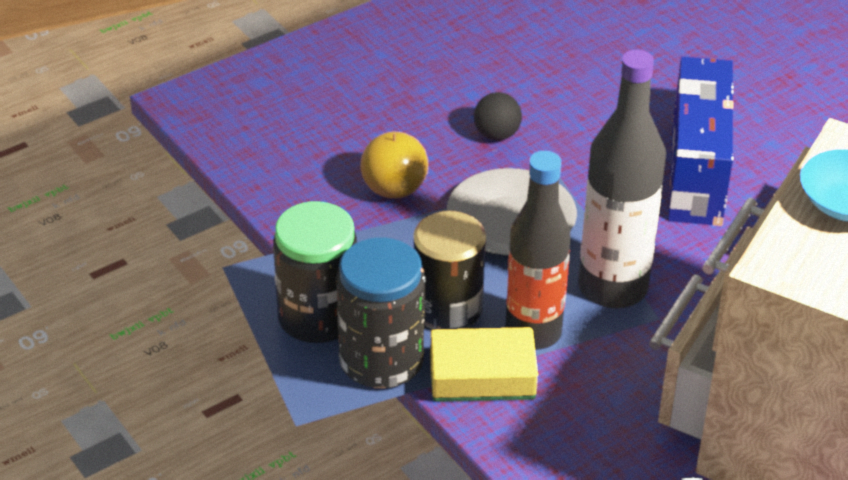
How far from the camera would you say the spot at (64, 107) is, in m? Roughly is fine. Digits only.
3.2
Which lies at the greater depth: the spot at (287, 240) or the ball at (497, 116)?
ball at (497, 116)
Determine whether the box at (701, 141) is positioned at a distance of less than 1 metre from the camera. Return a boolean.
false
What distance is the jar at (310, 269) from the camera at, in m? Roughly is fine. Digits only.
1.8
Tell me the distance between the camera and the spot at (711, 418). Report lengths in m. Roughly is fine. Digits only.
1.7
Could you estimate how far the spot at (374, 142) is from the camera, in m? Roughly is fine. Digits only.
2.0
